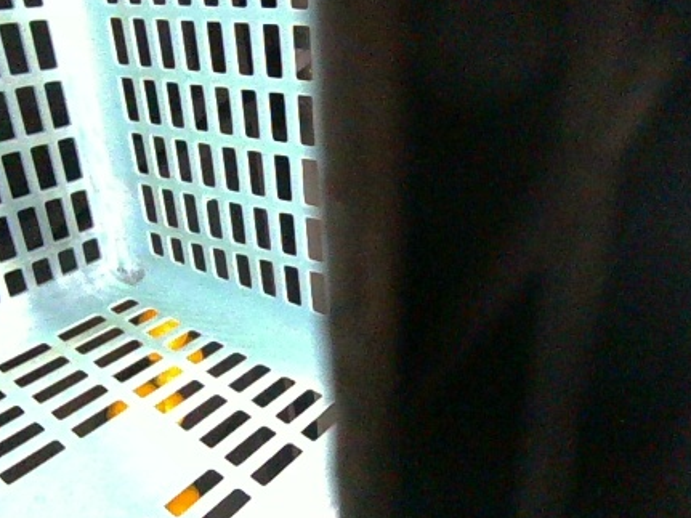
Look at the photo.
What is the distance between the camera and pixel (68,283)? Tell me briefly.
Pixel (68,283) appears at a camera distance of 0.327 metres.

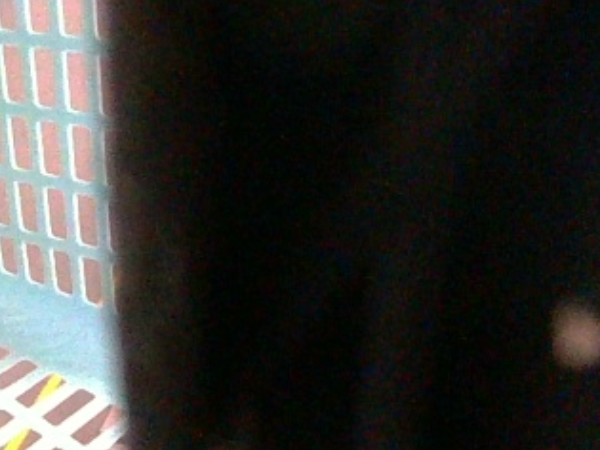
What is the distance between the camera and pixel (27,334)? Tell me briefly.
Pixel (27,334) appears at a camera distance of 0.290 metres.

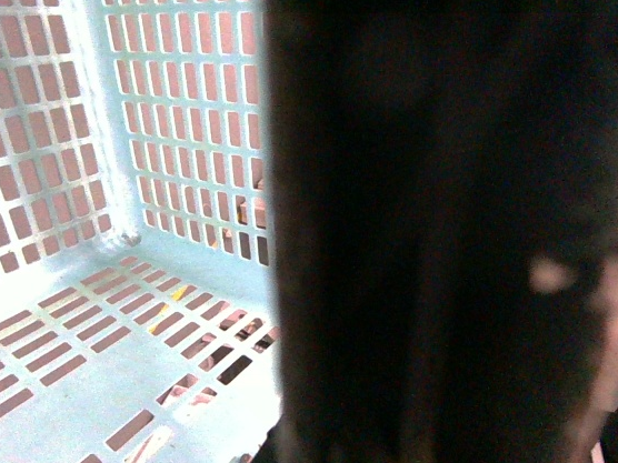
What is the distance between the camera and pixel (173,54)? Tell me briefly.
Pixel (173,54) appears at a camera distance of 0.275 metres.

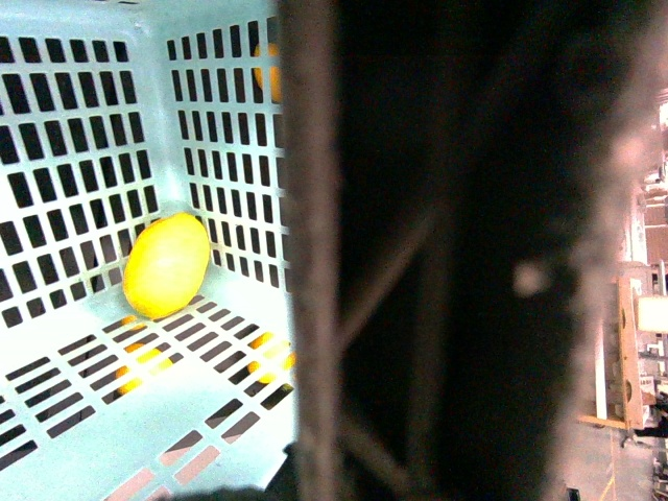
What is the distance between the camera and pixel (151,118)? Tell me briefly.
Pixel (151,118) appears at a camera distance of 0.300 metres.

